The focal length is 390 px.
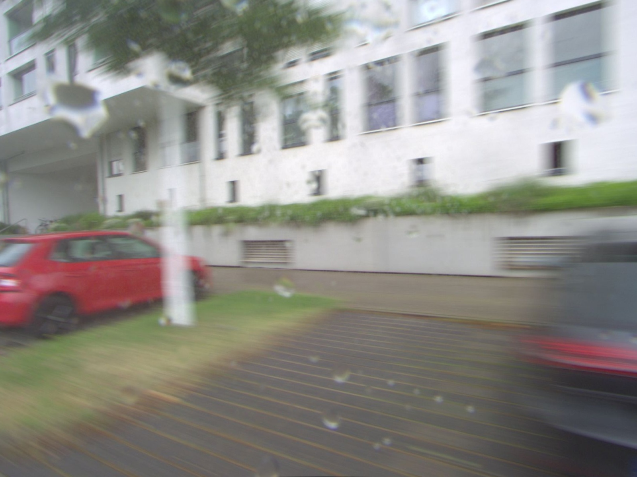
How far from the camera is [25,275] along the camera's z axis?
5.25 meters

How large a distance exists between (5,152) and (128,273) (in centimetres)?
2637

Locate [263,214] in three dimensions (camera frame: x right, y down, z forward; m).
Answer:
(-1.70, -0.72, 12.24)

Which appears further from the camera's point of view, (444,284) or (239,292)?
(444,284)

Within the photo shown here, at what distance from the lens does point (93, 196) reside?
3109 cm

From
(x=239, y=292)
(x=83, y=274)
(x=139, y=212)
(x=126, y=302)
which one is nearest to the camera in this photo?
(x=83, y=274)

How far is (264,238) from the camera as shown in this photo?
12013mm

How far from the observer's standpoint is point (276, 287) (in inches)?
341

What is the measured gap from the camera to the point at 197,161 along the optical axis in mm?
17779

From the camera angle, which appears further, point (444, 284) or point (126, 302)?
point (444, 284)

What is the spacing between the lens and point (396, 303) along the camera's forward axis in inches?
259

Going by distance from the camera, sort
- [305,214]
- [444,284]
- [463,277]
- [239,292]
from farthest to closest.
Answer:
[305,214] > [463,277] > [444,284] > [239,292]

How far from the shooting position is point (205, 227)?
1340cm

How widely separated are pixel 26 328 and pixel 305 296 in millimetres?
4500

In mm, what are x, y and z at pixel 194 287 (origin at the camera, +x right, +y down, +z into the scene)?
(-2469, 955, 7824)

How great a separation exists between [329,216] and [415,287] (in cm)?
356

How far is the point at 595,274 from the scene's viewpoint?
1920 mm

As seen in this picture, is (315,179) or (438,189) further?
(315,179)

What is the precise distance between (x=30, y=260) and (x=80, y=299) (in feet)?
2.77

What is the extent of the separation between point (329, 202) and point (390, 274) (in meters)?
3.03

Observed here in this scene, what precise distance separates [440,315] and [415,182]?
7.60 metres

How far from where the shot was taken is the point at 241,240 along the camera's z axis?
12.5 metres

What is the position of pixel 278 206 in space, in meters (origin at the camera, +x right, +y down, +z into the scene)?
(-1.31, -1.02, 12.90)
